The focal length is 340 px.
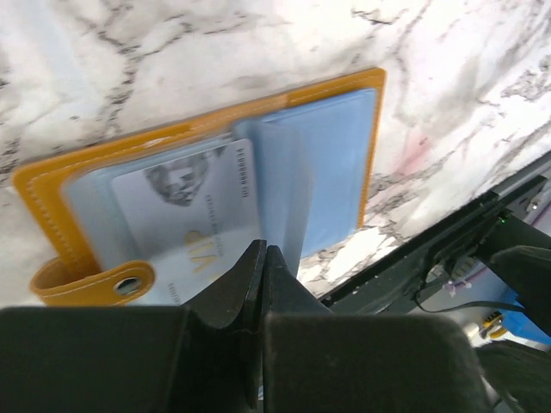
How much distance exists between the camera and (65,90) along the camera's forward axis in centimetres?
10.0

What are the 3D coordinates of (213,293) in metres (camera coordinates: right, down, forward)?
(-0.017, 0.022, 0.087)

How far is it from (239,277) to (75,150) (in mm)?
70

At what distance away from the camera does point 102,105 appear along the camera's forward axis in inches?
4.25

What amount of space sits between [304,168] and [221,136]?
0.045 meters

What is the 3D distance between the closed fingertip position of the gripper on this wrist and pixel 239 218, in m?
0.021

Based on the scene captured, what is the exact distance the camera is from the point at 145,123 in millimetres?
118

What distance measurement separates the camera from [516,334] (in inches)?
27.95

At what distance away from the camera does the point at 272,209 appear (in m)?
0.170

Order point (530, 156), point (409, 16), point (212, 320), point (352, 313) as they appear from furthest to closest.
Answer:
point (530, 156) > point (352, 313) > point (409, 16) > point (212, 320)

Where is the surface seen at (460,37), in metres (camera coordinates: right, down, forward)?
(0.100, -0.095, 0.183)

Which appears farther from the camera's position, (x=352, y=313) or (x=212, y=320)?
(x=352, y=313)

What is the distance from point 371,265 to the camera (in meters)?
0.299

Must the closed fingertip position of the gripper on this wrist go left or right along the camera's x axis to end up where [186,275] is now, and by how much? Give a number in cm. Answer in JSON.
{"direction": "left", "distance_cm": 3.7}

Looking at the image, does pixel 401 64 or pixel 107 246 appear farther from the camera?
pixel 401 64

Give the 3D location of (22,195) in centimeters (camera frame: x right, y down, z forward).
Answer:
(-8.2, -0.5, 10.7)

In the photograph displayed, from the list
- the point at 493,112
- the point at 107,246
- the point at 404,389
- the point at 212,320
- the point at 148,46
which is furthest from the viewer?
the point at 493,112

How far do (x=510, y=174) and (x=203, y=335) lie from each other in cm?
39.8

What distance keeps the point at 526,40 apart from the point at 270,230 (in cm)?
21.2

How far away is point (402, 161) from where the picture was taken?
0.221 m

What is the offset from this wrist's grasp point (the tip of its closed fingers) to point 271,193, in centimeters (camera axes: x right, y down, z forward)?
(0.3, -2.7, 1.5)

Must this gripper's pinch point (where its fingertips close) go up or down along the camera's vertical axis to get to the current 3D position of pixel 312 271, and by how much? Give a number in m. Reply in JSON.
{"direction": "down", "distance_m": 0.024}

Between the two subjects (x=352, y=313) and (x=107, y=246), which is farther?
(x=352, y=313)

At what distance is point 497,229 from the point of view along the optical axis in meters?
0.365

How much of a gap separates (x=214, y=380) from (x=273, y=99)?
11.2 cm

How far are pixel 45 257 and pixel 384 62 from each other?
0.171 m

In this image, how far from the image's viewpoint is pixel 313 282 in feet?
0.814
